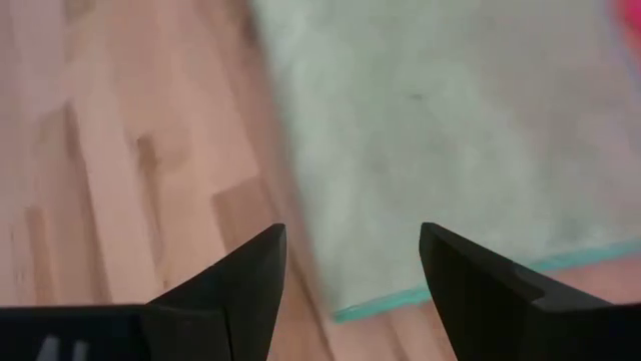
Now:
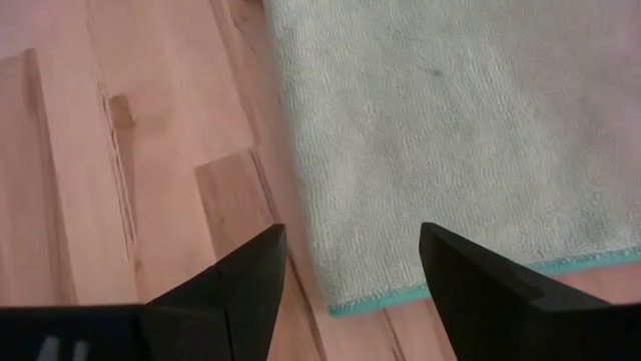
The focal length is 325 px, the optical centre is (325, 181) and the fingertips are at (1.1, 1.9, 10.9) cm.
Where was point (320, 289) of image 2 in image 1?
[325, 295]
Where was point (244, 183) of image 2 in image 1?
[254, 206]
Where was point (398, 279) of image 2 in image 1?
[396, 283]
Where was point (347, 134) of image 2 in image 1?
[342, 157]
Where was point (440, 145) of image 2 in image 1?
[425, 160]
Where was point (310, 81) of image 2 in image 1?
[307, 113]
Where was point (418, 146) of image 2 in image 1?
[406, 162]
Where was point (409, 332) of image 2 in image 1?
[409, 334]
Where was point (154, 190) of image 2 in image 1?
[177, 217]
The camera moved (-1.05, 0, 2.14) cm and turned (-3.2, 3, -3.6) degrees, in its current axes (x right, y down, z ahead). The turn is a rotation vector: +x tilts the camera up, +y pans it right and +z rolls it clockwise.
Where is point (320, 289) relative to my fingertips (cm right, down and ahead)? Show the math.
In image 1: (325, 295)
Lens distortion: small
With the camera's turn undone = (325, 295) rotated by (3.2, -3, 3.6) degrees = (302, 274)
Shift in x = 302 - 320 = -18 px
Pixels from centre = 302 - 325 = -23 px
Depth = (focal length * move right - pixels from centre * move ahead) / shift = (325 * (-1.05) - (-23) * 2.14) / (-18) = (-341.25 - (-49.22)) / (-18) = -292.03 / (-18) = 16.2 cm
Right of the camera = (x - centre x) * depth / focal length = (320 - 325) * 16.2 / 325 = -0.2 cm
Down from the camera = (y - centre y) * depth / focal length = (289 - 181) * 16.2 / 325 = 5.4 cm
From the fingertips = (right, down, depth) - fingertips = (-0.2, 5.4, 16.2) - (1.1, 1.9, 10.9) = (-1.3, 3.5, 5.3) cm
If I closed now, would that point be between the fingertips? no
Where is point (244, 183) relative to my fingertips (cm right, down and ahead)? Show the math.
In image 1: (254, 206)
Lens distortion: small
With the camera's turn undone = (254, 206) rotated by (3.2, -3, 3.6) degrees = (235, 183)
Shift in x = 235 - 244 = -9 px, too small to triangulate
Depth ≈ 18.3 cm
Right of the camera = (x - centre x) * depth / focal length = (244 - 325) * 18.3 / 325 = -4.6 cm
Down from the camera = (y - centre y) * depth / focal length = (183 - 181) * 18.3 / 325 = 0.1 cm
From the fingertips = (right, down, depth) - fingertips = (-4.6, 0.1, 18.3) - (1.1, 1.9, 10.9) = (-5.7, -1.8, 7.4) cm
If I closed now, would that point be between the fingertips? no
